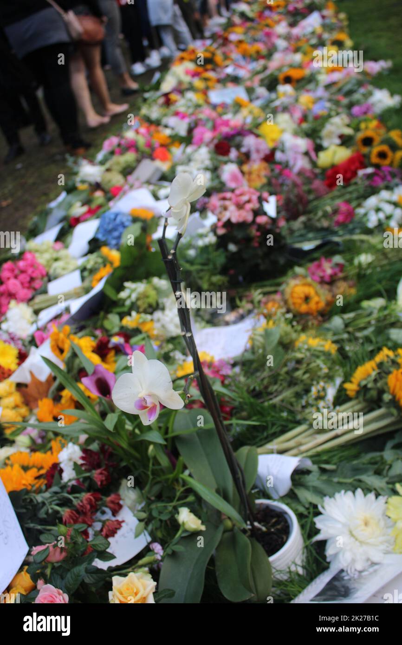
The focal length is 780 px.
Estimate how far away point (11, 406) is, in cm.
134.7
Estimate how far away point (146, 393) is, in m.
0.82
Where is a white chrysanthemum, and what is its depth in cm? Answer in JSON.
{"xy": [355, 529], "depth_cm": 109.7}
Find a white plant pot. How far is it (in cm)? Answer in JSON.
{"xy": [289, 547], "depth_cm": 111.9}
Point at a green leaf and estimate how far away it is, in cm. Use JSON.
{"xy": [203, 452], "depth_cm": 113.6}
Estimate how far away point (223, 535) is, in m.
1.09
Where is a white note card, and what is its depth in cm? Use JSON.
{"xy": [124, 541], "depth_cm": 113.9}
